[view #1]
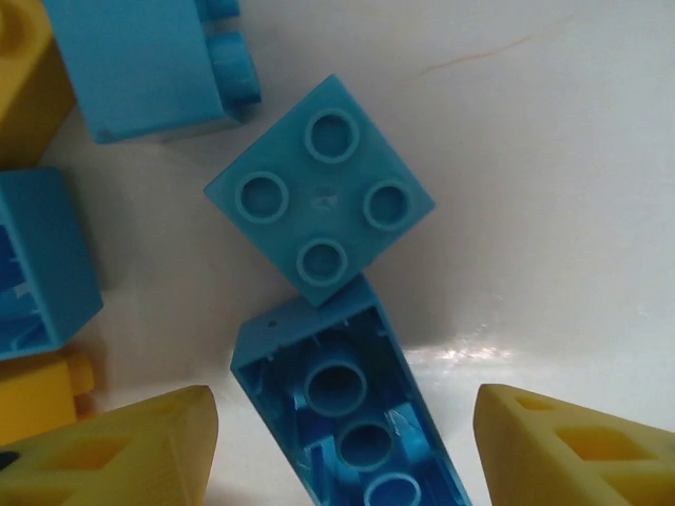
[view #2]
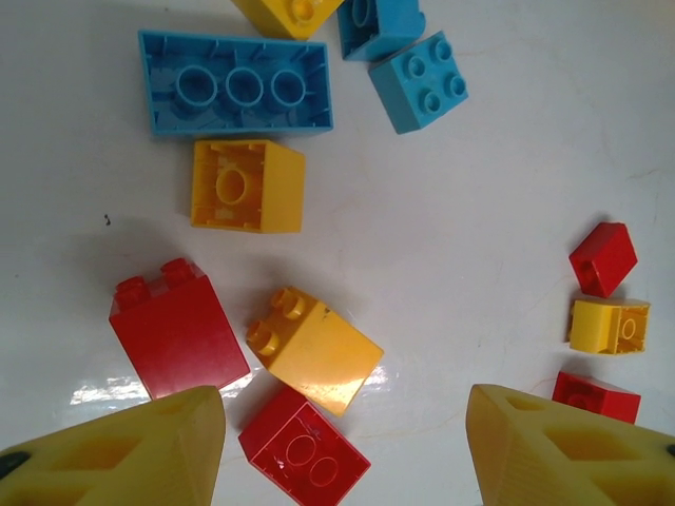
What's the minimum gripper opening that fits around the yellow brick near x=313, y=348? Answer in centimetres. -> roughly 3.2 cm
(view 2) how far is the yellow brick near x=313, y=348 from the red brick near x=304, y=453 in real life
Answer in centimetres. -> roughly 4.7 cm
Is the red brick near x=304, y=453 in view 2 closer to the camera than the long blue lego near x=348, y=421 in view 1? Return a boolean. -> false
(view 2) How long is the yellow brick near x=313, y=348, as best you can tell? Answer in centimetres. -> roughly 4.8 cm
